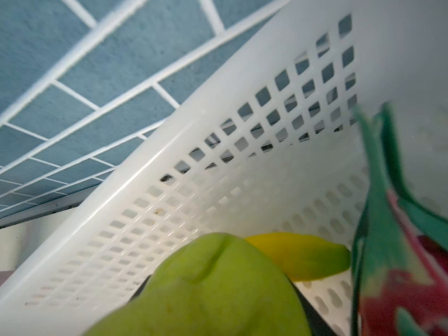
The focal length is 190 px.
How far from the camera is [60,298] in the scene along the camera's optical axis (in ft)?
0.41

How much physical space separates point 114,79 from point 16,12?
0.178 feet

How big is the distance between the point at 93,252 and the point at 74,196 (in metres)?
0.29

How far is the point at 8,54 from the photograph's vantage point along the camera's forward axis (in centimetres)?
11.5

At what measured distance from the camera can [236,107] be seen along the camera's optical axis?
0.309 ft

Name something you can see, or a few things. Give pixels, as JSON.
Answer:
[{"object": "green fruit", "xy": [203, 290]}]

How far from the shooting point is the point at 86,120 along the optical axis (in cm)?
17.4

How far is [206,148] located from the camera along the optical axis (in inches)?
3.98

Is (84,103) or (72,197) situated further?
(72,197)

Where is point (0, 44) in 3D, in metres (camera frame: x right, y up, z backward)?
(-0.139, 0.072, -0.109)

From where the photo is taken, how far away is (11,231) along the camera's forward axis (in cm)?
37.0

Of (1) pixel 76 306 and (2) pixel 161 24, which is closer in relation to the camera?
(2) pixel 161 24

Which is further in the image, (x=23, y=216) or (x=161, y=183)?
(x=23, y=216)

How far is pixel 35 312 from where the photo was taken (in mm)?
121

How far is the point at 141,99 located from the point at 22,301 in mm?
156

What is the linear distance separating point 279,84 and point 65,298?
195 mm

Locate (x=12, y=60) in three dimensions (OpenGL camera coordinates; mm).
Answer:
(-142, 67, -118)

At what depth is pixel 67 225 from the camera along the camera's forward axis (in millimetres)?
101
